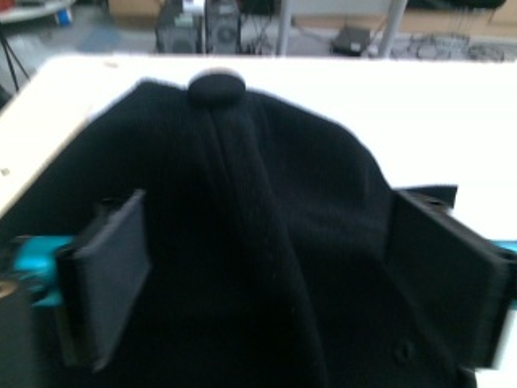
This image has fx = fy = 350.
Find the true width of the button at pixel column 217, row 89. Tell me briefly. The breadth of the button at pixel column 217, row 89 is about 0.016 m.
